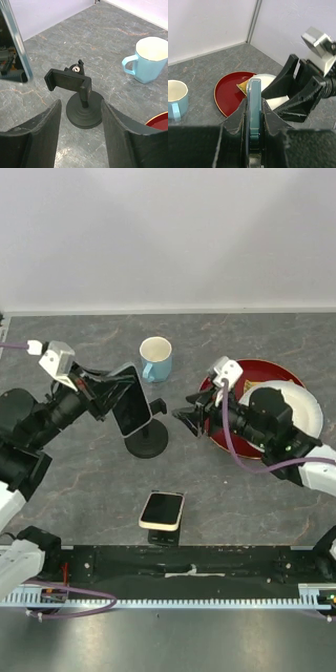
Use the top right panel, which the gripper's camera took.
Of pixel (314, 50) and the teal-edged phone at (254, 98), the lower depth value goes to the teal-edged phone at (254, 98).
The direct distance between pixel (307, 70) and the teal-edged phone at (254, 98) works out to 16.8 cm.
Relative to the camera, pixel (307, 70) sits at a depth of 24.4 cm.
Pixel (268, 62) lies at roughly 85.6 cm from the camera.
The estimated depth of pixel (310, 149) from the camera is 3.0 cm.
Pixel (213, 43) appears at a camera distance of 77.5 cm.
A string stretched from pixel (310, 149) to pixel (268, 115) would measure 6.5 cm.
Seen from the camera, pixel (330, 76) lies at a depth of 25.4 cm.
